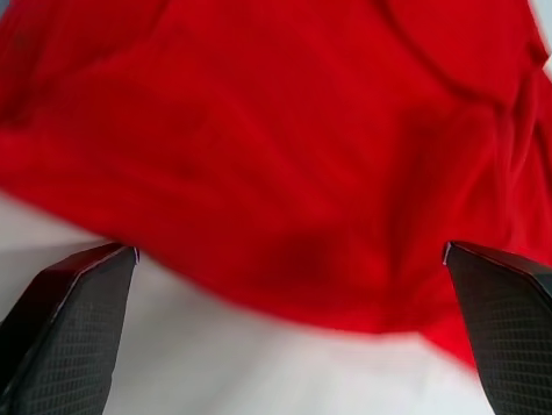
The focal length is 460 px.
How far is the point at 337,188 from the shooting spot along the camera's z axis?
0.462 ft

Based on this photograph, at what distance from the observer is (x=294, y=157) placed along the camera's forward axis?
133 mm

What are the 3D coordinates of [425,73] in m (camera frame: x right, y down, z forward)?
(0.063, -0.056, 0.191)

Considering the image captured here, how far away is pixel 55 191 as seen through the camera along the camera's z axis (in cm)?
9.3

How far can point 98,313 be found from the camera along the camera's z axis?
78 millimetres

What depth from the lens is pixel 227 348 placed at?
107mm

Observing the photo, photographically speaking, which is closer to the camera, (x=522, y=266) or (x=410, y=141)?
(x=522, y=266)

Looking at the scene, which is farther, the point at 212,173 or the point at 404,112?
the point at 404,112

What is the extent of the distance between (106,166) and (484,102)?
0.17 m

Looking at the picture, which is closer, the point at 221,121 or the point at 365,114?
the point at 221,121

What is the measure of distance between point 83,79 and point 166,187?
0.03 meters

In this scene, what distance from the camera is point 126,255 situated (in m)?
0.09

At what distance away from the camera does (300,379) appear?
4.69 inches

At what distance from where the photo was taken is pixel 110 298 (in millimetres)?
83

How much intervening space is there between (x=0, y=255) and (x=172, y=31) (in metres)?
0.07

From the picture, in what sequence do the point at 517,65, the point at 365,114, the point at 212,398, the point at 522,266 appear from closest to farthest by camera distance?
the point at 522,266 → the point at 212,398 → the point at 365,114 → the point at 517,65

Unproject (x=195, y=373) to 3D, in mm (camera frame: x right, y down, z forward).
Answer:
(-18, 37, 101)

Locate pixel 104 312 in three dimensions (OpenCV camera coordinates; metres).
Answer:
(-0.031, 0.019, 0.080)

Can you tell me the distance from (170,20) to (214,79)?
0.02 metres

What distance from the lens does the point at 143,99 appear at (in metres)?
0.10

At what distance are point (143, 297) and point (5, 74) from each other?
0.06 meters

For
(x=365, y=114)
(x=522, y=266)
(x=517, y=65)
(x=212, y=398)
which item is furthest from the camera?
(x=517, y=65)
